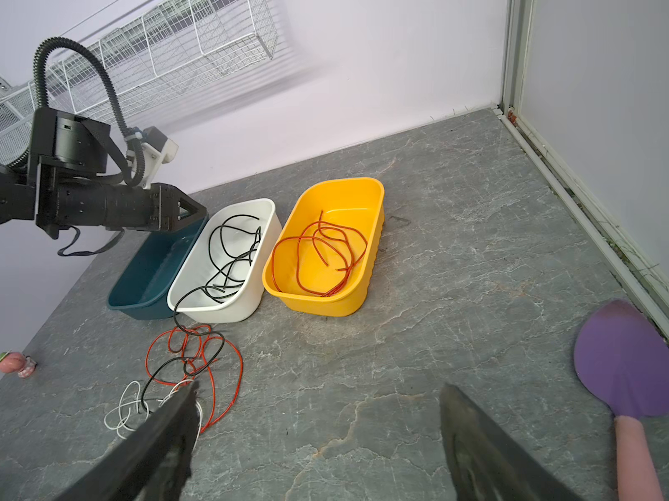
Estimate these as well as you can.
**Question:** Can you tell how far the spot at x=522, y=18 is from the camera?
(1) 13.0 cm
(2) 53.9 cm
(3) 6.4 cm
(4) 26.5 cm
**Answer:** 2

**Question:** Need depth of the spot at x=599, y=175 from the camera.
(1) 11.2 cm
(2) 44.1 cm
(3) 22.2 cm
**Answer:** 2

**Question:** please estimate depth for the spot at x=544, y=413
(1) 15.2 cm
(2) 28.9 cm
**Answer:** 2

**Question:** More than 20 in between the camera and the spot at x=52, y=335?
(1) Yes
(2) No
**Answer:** 1

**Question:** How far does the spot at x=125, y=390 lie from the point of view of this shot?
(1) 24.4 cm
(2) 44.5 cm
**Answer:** 2

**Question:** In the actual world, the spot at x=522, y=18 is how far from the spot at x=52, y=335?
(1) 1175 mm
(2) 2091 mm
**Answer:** 1

